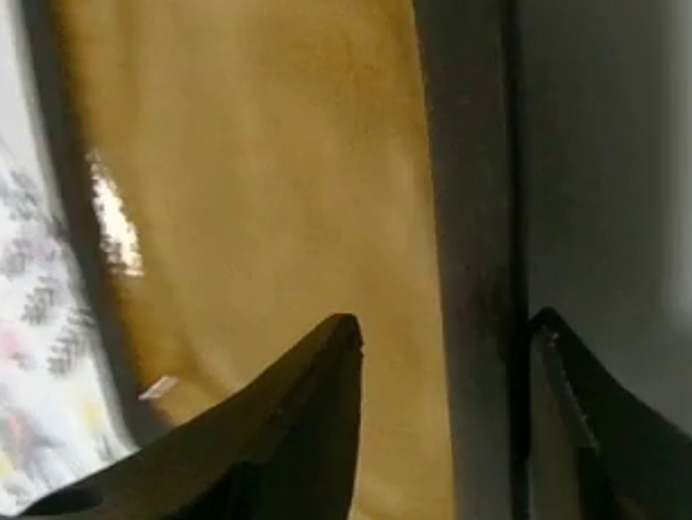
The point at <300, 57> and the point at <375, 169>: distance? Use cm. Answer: 3cm
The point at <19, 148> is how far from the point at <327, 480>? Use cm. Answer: 29cm
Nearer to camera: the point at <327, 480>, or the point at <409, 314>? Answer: the point at <327, 480>
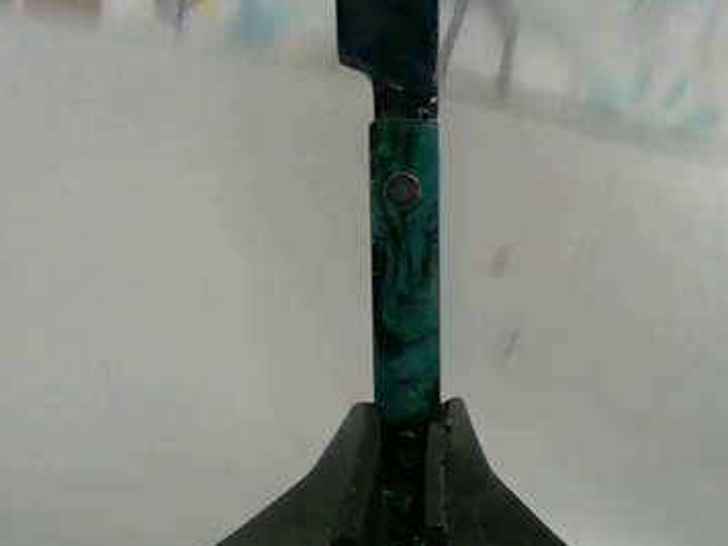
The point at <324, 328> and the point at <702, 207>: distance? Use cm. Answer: 13cm
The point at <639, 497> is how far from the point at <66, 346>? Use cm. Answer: 22cm
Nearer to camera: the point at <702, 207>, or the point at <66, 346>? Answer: the point at <702, 207>
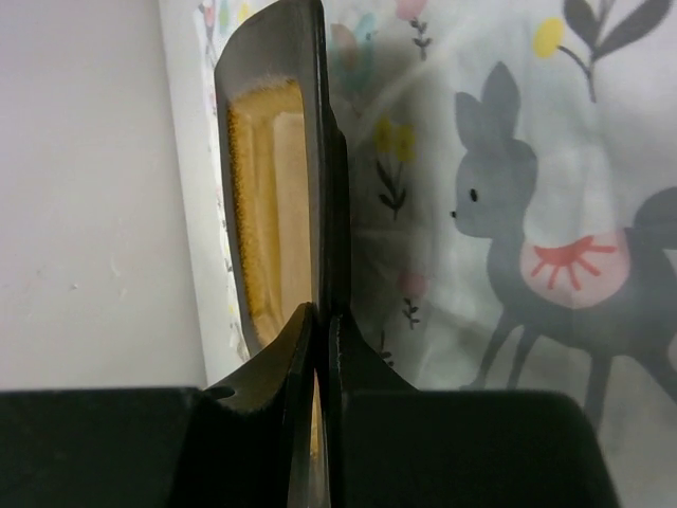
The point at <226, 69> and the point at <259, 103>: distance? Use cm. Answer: 3cm
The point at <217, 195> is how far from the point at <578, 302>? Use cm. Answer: 42cm
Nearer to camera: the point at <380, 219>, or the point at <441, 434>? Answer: the point at <441, 434>
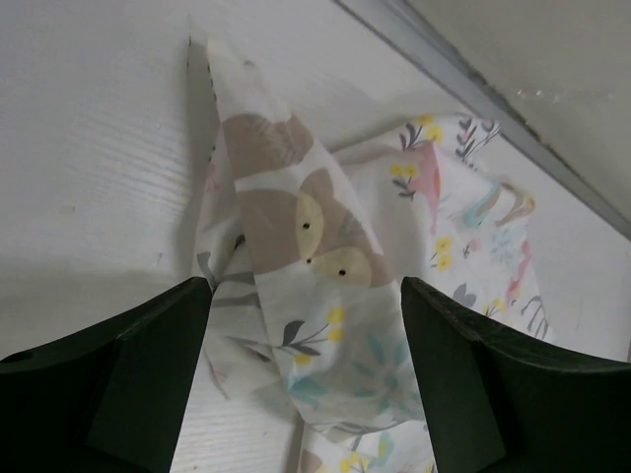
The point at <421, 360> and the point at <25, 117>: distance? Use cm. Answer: 16cm
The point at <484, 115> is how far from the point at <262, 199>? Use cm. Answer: 25cm
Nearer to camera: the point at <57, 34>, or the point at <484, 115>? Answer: the point at <57, 34>
